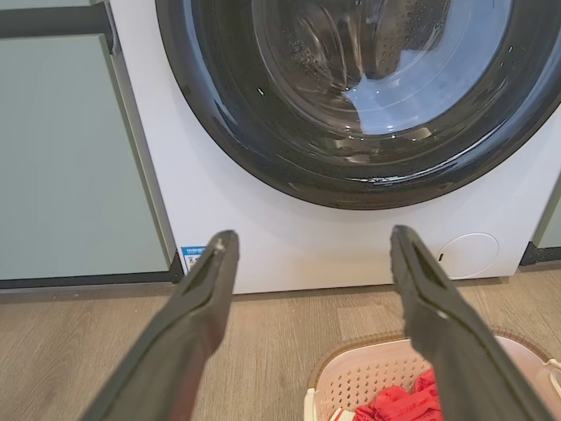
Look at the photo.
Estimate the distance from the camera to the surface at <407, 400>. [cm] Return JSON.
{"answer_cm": 47.9}

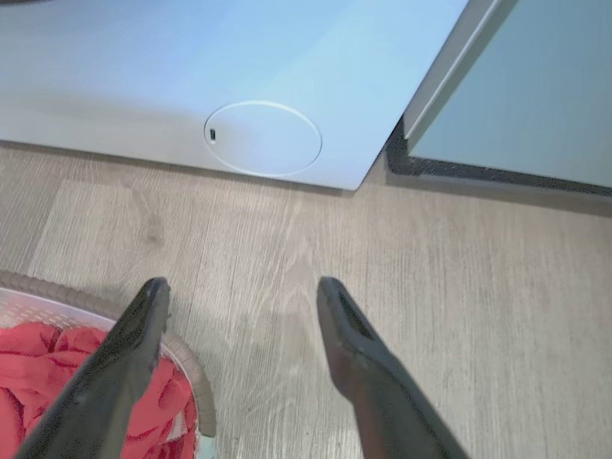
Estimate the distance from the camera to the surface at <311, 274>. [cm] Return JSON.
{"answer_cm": 41.0}

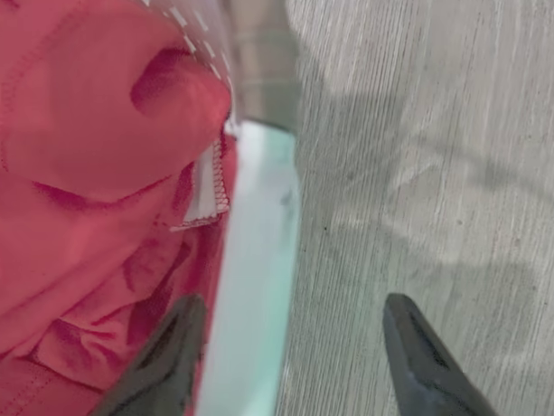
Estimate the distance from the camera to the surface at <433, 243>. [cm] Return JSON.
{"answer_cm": 21.6}

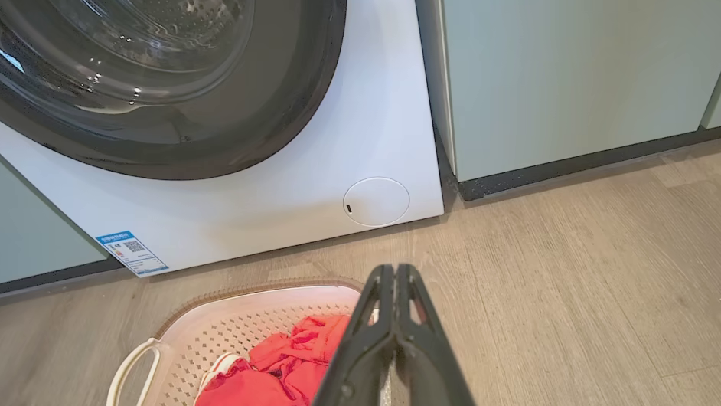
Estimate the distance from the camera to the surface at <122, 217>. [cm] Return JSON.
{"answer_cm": 64.5}

